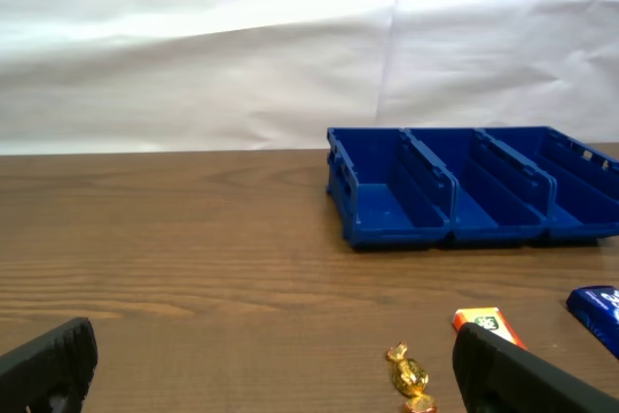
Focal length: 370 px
Say whether the arm needs to shift left or right to align with the blue three-compartment tray at (490, 184).
=> Right
How far should the hand move laterally to line up with the gold-wrapped candy at (408, 372)?
=> 9 cm to the right
How far away along the pointing direction is the gold-wrapped candy at (408, 372) from the gripper fingertips?
=> 12 cm
